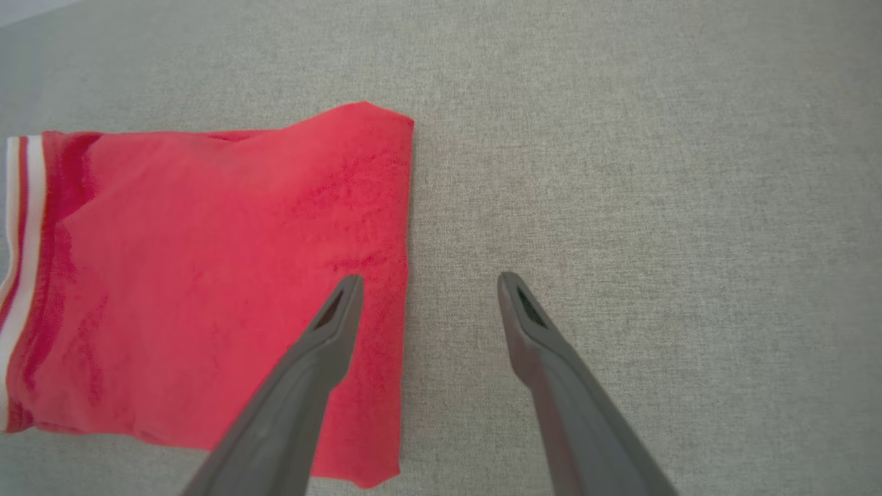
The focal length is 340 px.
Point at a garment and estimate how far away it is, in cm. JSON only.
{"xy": [206, 275], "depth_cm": 15.4}
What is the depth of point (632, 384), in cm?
14.5
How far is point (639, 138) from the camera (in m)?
0.168
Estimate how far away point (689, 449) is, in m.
0.137
